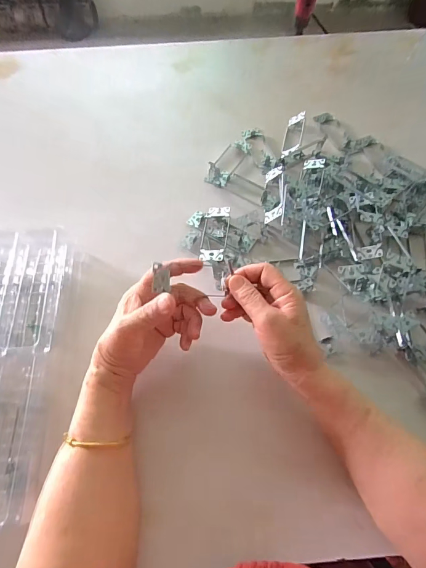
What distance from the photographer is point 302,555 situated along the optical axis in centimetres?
36.5

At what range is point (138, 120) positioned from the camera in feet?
2.091

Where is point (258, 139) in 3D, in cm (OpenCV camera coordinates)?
(8.0, -25.1, 61.2)

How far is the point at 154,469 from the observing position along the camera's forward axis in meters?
0.398

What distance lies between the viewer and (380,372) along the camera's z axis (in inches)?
17.06

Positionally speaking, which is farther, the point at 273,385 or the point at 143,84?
the point at 143,84

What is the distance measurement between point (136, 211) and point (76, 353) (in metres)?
0.240

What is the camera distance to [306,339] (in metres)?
0.364

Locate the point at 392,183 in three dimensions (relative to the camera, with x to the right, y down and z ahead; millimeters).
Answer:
(273, -152, 535)

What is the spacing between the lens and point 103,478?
344mm

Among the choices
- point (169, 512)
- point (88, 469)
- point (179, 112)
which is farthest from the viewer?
point (179, 112)

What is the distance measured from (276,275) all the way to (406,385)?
8.13 inches

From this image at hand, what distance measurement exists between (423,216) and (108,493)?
0.566 meters

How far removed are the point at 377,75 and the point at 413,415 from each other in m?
0.628

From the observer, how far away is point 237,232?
19.99 inches

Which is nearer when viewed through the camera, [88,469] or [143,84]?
[88,469]

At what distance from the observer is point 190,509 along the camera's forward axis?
392mm

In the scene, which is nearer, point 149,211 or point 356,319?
point 356,319

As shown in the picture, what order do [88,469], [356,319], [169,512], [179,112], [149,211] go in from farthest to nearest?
[179,112] → [149,211] → [356,319] → [169,512] → [88,469]

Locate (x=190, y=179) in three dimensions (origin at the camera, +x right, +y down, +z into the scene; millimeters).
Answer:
(-38, -175, 590)

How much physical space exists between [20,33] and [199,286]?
2193 mm

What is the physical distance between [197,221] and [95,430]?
0.317 meters

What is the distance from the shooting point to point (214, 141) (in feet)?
2.012
